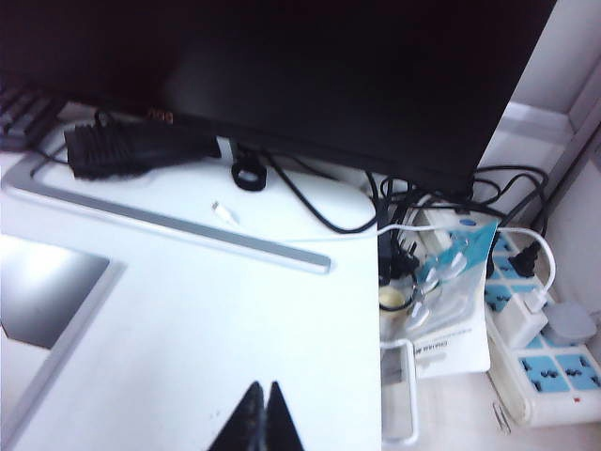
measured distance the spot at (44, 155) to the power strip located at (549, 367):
519 mm
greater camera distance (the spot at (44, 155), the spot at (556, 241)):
The spot at (556, 241)
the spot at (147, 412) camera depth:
270 mm
